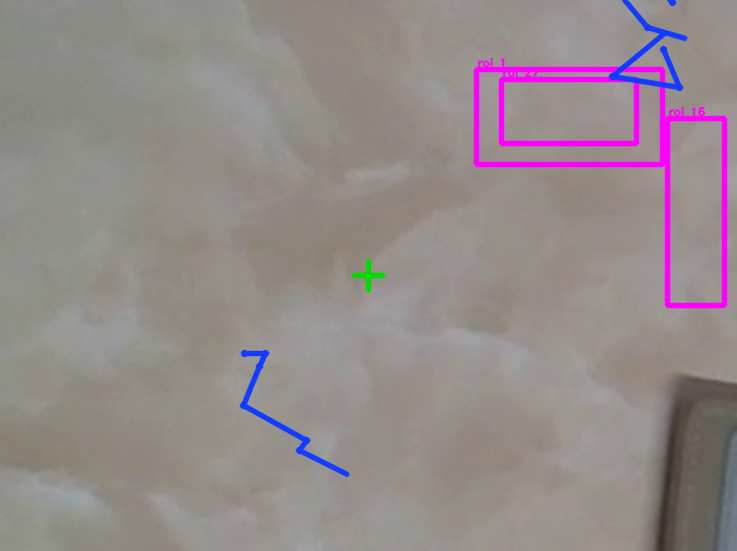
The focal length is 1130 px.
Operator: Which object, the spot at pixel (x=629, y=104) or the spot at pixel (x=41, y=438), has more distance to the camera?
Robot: spot at pixel (x=629, y=104)
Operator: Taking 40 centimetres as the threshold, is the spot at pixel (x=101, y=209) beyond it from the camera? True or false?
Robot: false
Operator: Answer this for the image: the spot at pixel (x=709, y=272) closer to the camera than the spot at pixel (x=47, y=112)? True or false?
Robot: false
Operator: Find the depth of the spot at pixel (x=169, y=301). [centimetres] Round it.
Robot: 22
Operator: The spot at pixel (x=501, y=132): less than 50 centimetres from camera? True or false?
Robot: true
